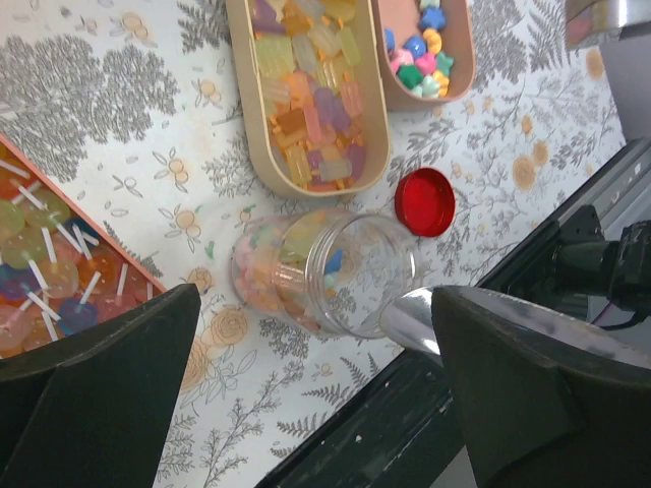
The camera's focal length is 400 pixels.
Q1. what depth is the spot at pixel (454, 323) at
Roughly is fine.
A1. 13cm.

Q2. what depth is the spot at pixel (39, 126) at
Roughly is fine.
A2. 23cm.

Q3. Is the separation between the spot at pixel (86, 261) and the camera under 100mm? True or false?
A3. False.

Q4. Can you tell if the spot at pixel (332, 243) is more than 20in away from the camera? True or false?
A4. False.

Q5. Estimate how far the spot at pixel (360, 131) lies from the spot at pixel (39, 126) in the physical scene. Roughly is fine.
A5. 22cm.

